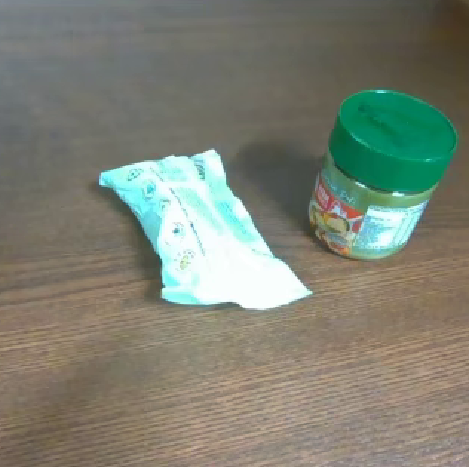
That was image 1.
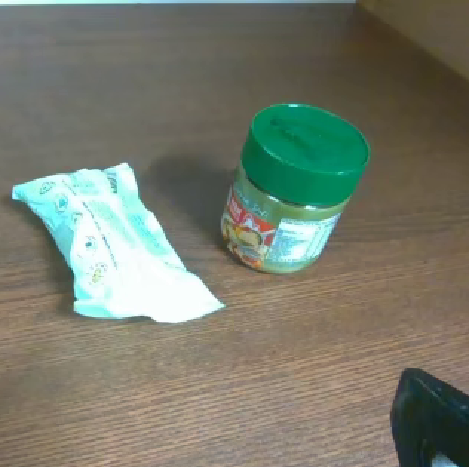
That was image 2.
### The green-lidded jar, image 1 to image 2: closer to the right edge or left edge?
left edge

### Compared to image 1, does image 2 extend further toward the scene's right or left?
right

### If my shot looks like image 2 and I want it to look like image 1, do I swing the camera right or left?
left

